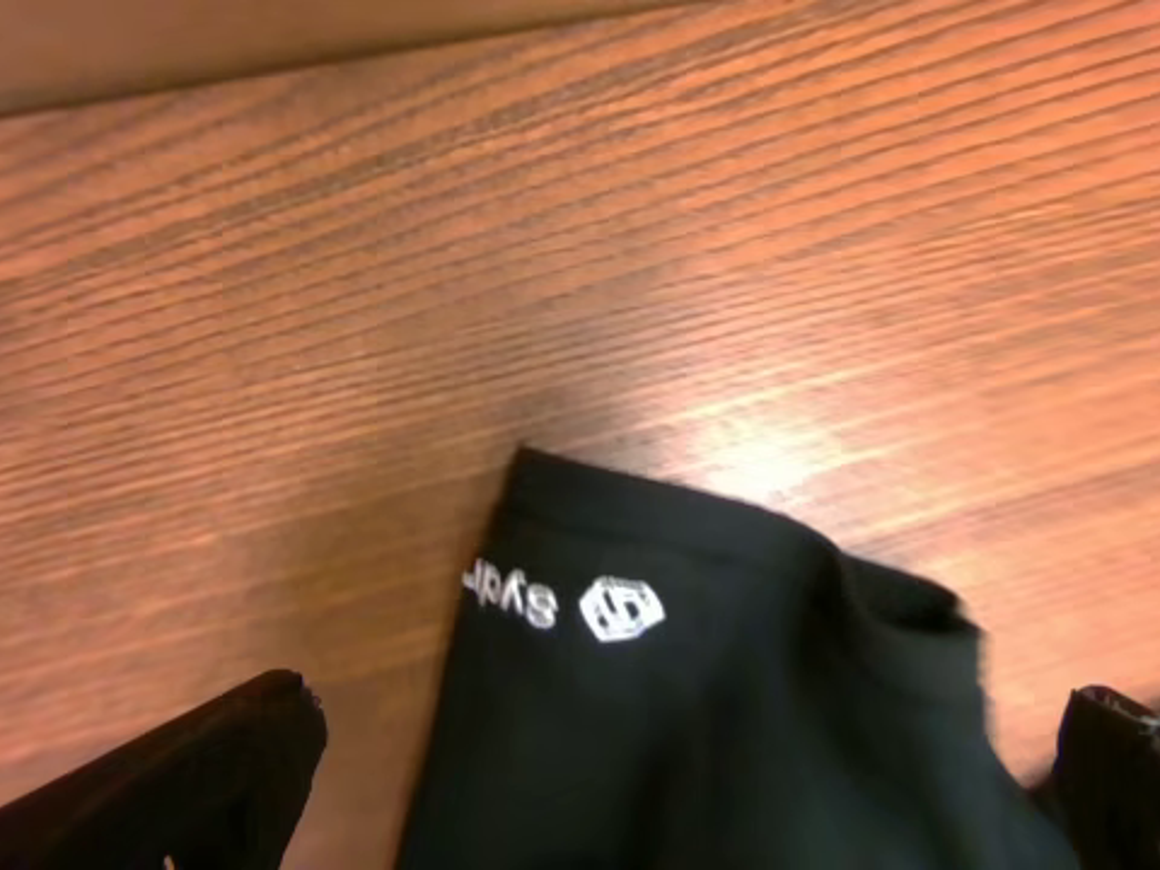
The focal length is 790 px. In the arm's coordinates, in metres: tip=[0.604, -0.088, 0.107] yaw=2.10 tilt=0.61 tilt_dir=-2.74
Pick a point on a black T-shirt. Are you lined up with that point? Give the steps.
Black T-shirt: pixel (711, 714)
Where the gripper would land if it went straight down: (648, 632)
Error right in the image ≈ 0.016 m
Error up in the image ≈ -0.020 m
Image right, in the arm's axes = (cos(yaw), sin(yaw)) = (cos(2.10), sin(2.10)) = (-0.505, 0.863)
Image up, in the arm's axes = (-sin(yaw), cos(yaw)) = (-0.863, -0.505)
Move = error right · image right + error up · image up = 0.016 · (-0.505, 0.863) + (-0.020) · (-0.863, -0.505) = (0.009, 0.024) m
New position = tip + move = (0.604, -0.088) + (0.009, 0.024) = (0.613, -0.064) m
Length of the move = √(0.009² + 0.024²) = 0.026 m
Lined up (within 0.02 m)? 0.026 ≥ 0.02, so no
